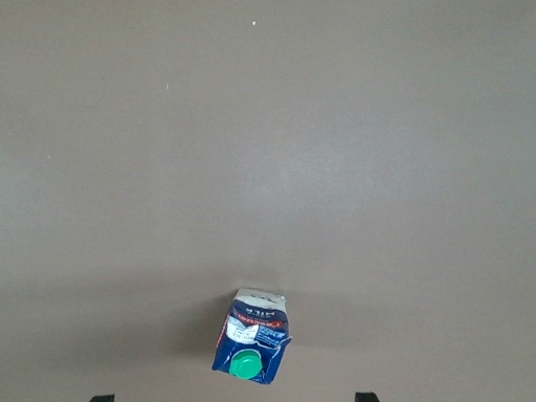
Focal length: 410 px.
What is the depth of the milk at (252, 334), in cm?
43.5
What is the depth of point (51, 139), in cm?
59.4
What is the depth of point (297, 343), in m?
0.63
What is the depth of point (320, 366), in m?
0.64
